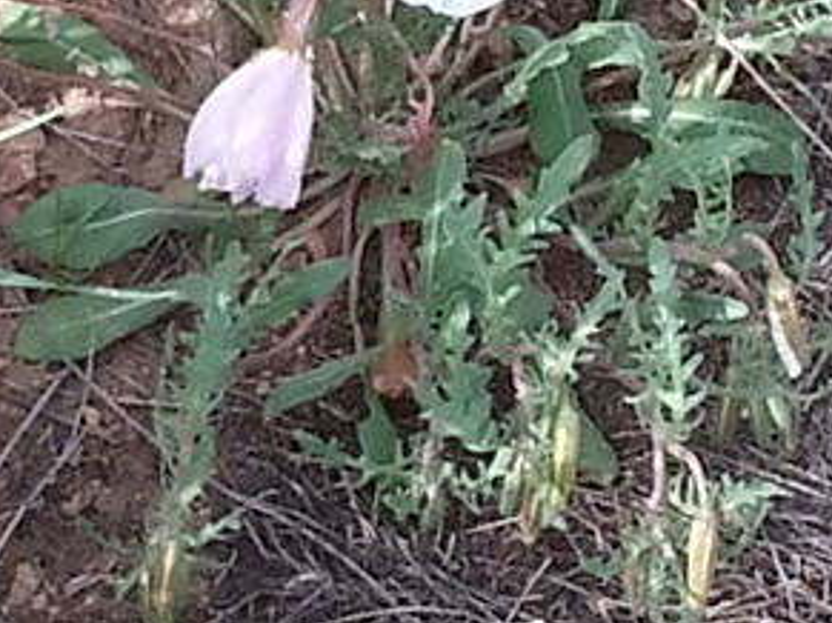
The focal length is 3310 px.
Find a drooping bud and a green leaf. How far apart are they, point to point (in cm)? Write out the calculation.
Drooping bud: pixel (255, 130), depth ≈ 71.0 cm
Green leaf: pixel (107, 224), depth ≈ 76.1 cm
Gap across the image ≈ 4.2 cm
Depth gap = 76.1 - 71.0 = 5.1 cm
Straight-line distance = √(gap across the image² + depth gap²) = √(4.2² + 5.1²) = 6.6 cm
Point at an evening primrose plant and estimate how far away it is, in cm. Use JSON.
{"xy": [447, 121], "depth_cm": 78.1}
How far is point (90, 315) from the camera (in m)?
0.756
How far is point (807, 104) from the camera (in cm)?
80.5
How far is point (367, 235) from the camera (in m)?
0.777
